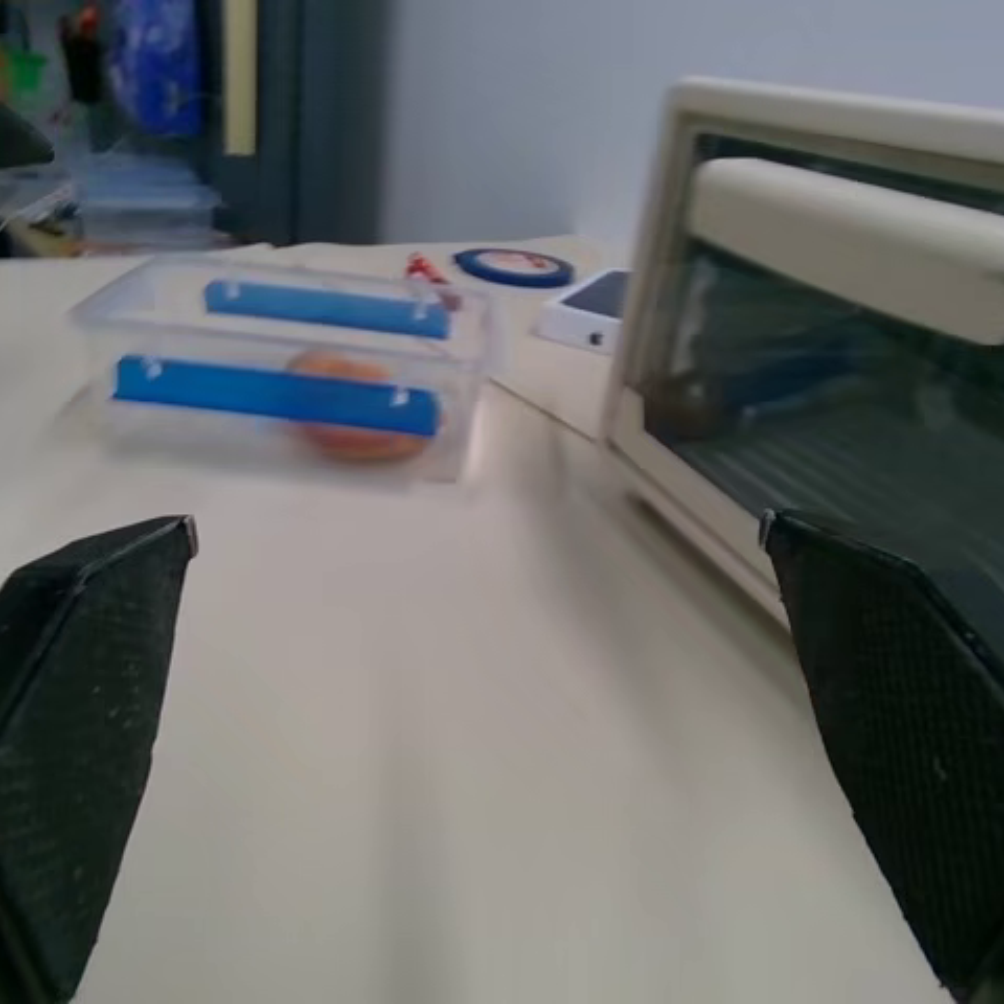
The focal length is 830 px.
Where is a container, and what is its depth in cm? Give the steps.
Pixel: (285, 377)
Edges: (91, 344), (477, 391)
Size in pixels = sqrt((477 - 91)**2 + (391 - 344)**2) = 389 px
Real size ~ 17.6 cm
Depth = focal length * real size / size in pixels = 830 * 17.6 / 389 = 37.6 cm
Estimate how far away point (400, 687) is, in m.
0.276
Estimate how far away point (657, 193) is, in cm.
34.8
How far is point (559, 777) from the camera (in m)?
0.247
